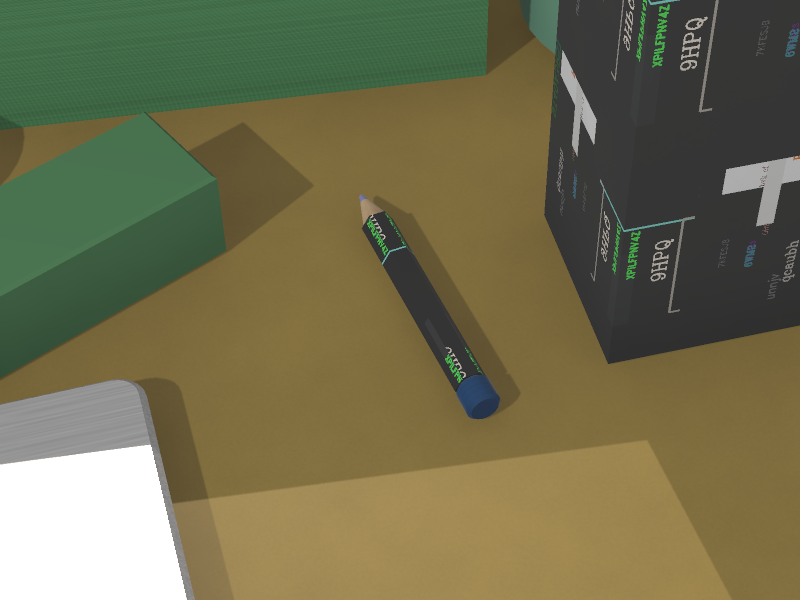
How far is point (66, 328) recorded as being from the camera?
1.640 ft

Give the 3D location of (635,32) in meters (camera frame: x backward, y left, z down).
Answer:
(-0.414, -0.056, -0.064)

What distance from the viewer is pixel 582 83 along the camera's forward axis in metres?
0.47

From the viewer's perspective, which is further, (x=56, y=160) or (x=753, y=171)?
(x=56, y=160)

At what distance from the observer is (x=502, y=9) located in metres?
0.60

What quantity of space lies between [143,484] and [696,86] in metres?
0.17

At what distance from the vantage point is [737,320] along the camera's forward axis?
0.49 m

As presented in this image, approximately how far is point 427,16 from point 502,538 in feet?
0.61

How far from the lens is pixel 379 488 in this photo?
46.8 cm

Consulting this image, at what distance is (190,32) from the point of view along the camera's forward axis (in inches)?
21.59

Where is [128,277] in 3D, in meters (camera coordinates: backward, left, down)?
(-0.504, 0.079, -0.007)

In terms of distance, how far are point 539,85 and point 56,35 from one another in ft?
0.52

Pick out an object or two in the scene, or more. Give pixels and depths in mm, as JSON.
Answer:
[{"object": "pencil", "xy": [429, 313], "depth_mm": 497}]

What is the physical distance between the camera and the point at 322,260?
0.53 metres

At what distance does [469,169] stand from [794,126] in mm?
134

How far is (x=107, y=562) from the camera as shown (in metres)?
0.44

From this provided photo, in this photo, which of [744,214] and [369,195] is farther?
[369,195]
